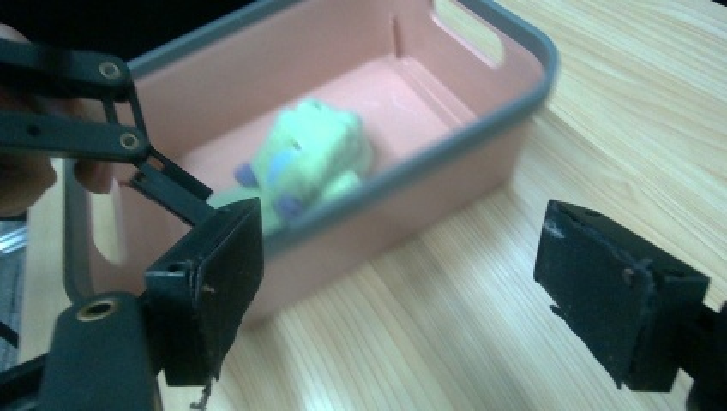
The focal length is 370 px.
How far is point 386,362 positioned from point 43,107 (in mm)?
199

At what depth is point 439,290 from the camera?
0.741ft

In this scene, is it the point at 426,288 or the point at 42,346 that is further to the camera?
the point at 42,346

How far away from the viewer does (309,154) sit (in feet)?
0.76

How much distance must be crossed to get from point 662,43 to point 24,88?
40.6cm

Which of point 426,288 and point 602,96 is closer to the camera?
point 426,288

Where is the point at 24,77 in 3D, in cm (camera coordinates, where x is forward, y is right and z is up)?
(13.5, -12.3, 4.7)

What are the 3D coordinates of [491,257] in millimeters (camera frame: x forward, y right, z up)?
(230, 79, -33)

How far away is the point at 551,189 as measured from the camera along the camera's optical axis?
247mm

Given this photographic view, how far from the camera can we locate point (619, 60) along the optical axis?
293mm

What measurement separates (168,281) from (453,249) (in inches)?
7.82

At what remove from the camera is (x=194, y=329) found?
0.211 ft

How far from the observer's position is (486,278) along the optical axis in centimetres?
22.4

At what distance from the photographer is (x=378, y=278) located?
0.24 meters

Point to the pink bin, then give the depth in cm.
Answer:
(506,129), 18.2 cm

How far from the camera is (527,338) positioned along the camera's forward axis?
0.665 feet

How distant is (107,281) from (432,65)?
0.896ft

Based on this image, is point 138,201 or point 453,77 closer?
point 138,201
